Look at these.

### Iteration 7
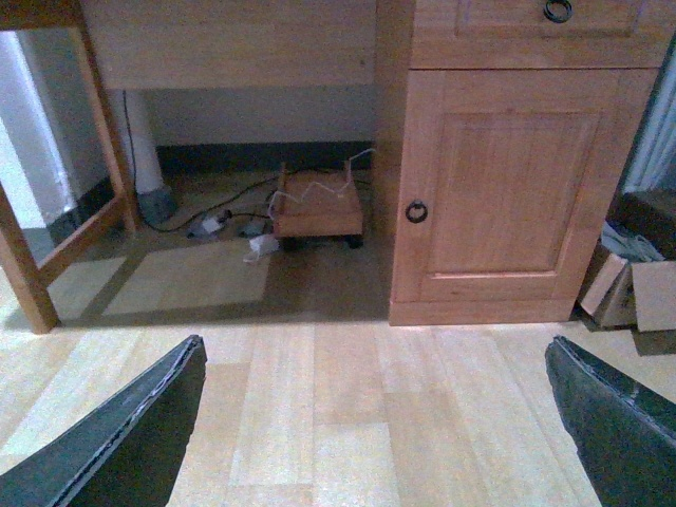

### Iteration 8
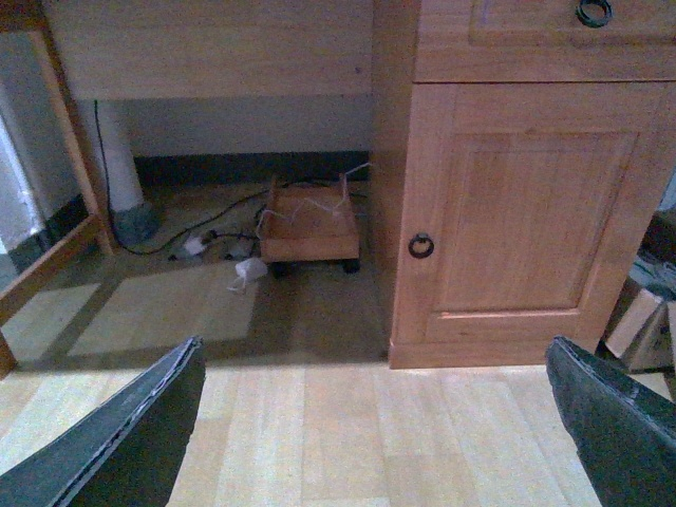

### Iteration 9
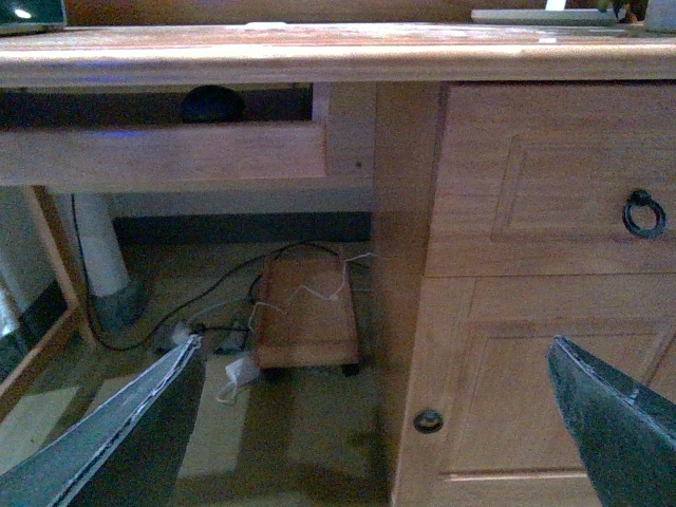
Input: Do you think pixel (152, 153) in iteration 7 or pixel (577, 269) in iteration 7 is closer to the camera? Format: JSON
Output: {"result": "pixel (577, 269) in iteration 7"}
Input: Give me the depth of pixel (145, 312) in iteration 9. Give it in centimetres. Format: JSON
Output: {"result_cm": 132.9}

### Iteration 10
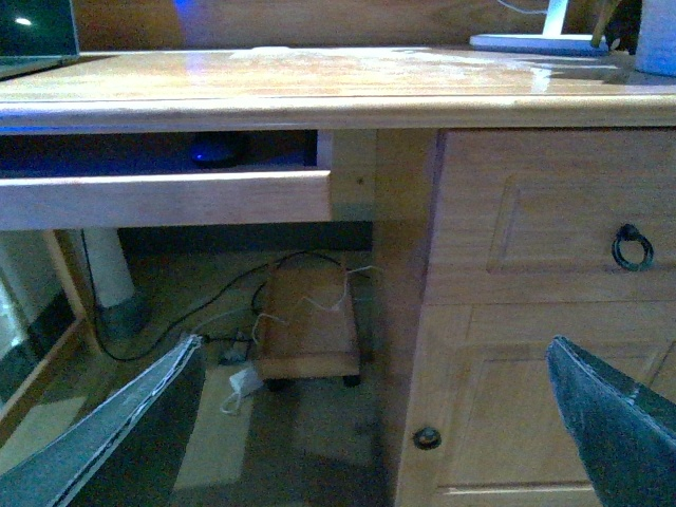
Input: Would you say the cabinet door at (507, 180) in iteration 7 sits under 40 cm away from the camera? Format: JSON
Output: {"result": false}
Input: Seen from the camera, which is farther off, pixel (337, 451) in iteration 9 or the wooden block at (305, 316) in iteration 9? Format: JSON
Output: {"result": "wooden block at (305, 316) in iteration 9"}
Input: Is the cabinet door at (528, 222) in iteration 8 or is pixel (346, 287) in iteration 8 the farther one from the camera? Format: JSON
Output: {"result": "pixel (346, 287) in iteration 8"}
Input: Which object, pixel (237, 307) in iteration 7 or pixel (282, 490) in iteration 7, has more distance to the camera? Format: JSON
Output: {"result": "pixel (237, 307) in iteration 7"}
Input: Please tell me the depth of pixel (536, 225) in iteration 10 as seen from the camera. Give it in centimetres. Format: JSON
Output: {"result_cm": 41.0}
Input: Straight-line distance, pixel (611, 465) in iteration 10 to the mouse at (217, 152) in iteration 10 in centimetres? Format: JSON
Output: {"result_cm": 34.8}
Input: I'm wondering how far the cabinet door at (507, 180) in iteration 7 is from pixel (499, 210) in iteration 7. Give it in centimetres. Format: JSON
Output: {"result_cm": 6.0}
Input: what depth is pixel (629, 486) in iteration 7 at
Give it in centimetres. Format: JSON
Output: {"result_cm": 7.6}
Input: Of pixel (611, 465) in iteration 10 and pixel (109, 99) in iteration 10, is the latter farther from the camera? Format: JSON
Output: {"result": true}
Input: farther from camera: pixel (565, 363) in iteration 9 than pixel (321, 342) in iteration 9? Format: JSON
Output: {"result": false}
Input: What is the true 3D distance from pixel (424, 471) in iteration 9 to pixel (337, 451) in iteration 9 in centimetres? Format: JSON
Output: {"result_cm": 31.3}
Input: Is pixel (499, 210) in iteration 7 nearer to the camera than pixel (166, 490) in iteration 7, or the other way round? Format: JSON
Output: {"result": "pixel (166, 490) in iteration 7"}
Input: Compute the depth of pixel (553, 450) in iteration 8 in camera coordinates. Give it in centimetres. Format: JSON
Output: {"result_cm": 68.3}
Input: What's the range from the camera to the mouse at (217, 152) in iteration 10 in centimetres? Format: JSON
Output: {"result_cm": 36.2}
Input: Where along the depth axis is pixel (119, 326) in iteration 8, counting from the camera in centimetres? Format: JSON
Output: {"result_cm": 97.2}
